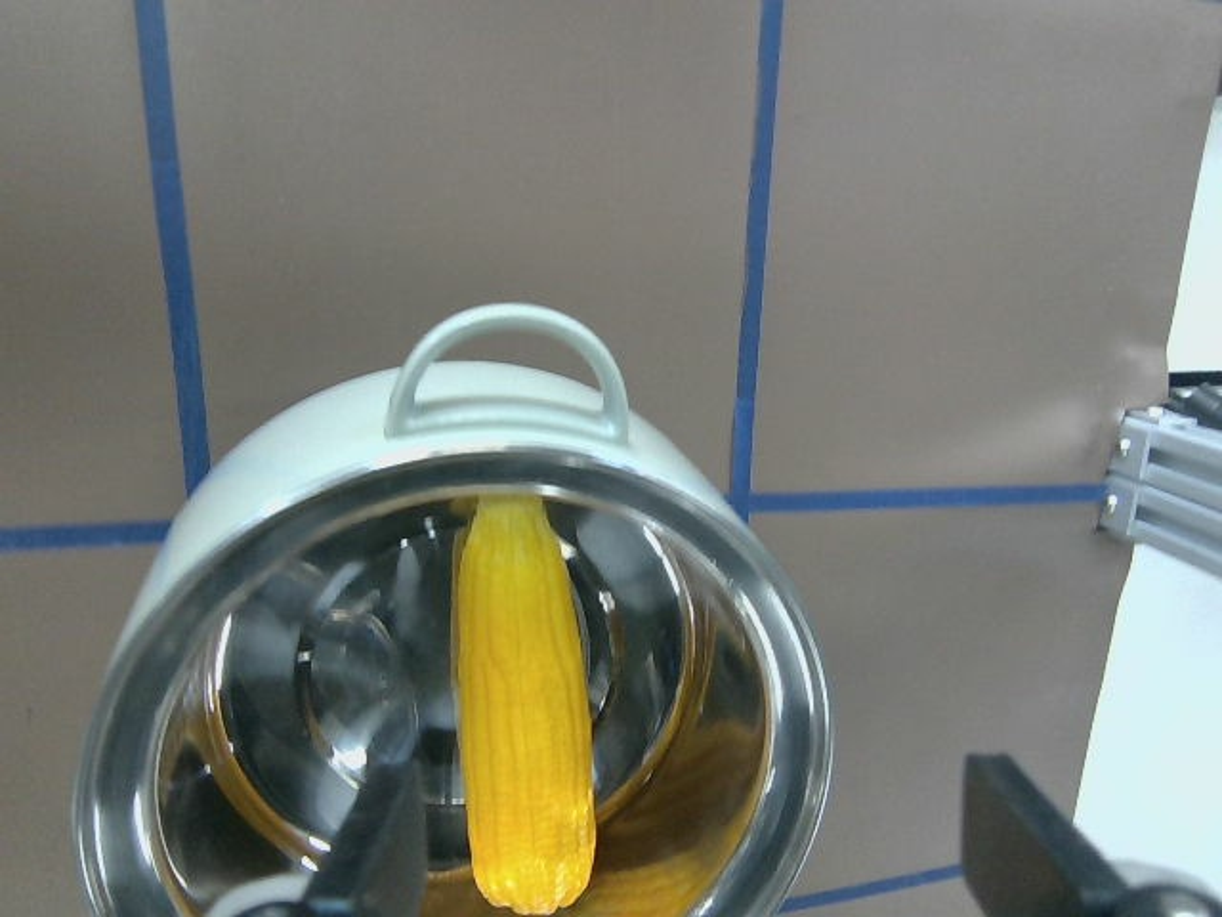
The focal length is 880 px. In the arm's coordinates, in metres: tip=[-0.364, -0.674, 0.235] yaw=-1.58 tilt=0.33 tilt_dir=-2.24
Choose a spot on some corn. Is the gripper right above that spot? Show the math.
Corn: at (524, 711)
Going straight down, the gripper lands at: (535, 500)
Error right in the picture ~ -0.008 m
Error up in the picture ~ -0.073 m
Picture right, in the arm's axes = (cos(yaw), sin(yaw)) = (cos(-1.58), sin(-1.58)) = (-0.009, -1.000)
Picture up, in the arm's axes = (-sin(yaw), cos(yaw)) = (1.000, -0.009)
Move = error right * picture right + error up * picture up = -0.008 * (-0.009, -1.000) + (-0.073) * (1.000, -0.009) = (-0.073, 0.009) m
Goal = tip + move = (-0.364, -0.674) + (-0.073, 0.009) = (-0.437, -0.665) m
Length of the move = sqrt((-0.073)**2 + 0.009**2) = 0.074 m
Lined up (within 0.02 m)? 0.074 >= 0.02, so no
